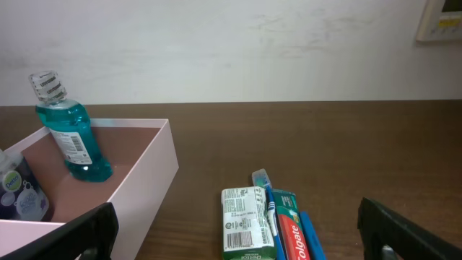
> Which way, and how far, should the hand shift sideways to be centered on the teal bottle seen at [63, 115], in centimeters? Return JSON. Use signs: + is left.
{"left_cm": 22.4}
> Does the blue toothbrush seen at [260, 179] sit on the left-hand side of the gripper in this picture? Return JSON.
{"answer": false}
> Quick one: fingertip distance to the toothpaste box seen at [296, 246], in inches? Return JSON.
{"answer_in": 7.3}
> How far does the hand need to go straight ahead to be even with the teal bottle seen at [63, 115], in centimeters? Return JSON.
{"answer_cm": 21.9}
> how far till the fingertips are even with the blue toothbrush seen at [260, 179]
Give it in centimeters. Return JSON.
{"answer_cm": 21.1}
